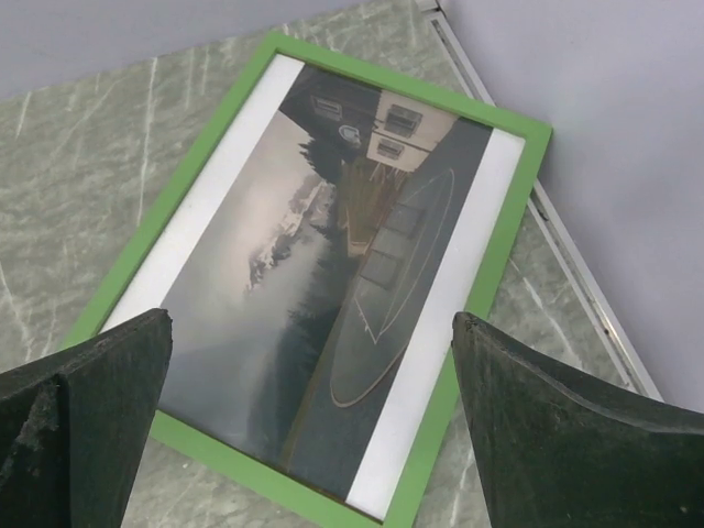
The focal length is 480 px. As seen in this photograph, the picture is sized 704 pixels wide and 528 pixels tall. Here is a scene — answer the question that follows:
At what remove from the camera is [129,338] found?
116mm

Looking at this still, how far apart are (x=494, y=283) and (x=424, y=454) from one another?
165 millimetres

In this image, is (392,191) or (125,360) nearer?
(125,360)

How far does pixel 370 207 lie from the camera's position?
479mm

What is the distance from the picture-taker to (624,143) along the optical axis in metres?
0.420

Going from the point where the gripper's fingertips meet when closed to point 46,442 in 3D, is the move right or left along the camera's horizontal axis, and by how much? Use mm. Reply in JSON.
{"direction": "left", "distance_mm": 41}

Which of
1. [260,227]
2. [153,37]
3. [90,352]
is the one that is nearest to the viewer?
[90,352]

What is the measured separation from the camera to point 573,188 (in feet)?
1.629

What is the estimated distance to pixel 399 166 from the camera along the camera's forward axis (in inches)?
19.55

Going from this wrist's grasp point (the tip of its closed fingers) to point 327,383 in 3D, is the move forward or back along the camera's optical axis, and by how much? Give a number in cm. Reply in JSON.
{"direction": "forward", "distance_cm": 27.1}

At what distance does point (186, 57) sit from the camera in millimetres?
555

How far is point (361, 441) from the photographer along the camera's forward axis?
1.321 feet

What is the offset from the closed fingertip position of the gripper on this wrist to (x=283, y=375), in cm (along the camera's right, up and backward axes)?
(-4.8, -8.1, -27.0)

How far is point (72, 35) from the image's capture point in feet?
1.634

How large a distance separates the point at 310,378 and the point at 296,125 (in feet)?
0.876

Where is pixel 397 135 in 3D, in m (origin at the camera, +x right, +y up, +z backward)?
(0.048, 0.136, -0.510)

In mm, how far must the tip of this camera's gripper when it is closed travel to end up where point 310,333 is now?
289

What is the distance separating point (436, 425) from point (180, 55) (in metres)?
0.496

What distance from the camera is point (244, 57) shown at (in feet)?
1.826

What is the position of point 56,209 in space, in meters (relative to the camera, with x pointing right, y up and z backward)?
(-0.308, 0.057, -0.479)

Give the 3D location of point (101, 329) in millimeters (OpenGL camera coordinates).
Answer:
(-231, -60, -427)

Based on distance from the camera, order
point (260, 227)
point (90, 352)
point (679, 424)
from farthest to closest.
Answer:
point (260, 227)
point (90, 352)
point (679, 424)

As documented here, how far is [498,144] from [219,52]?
34.1 centimetres

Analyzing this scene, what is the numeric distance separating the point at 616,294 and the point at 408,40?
365 mm

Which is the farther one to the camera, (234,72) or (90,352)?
(234,72)

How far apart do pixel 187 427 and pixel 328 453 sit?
0.120 metres

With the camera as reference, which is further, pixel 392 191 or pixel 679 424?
pixel 392 191
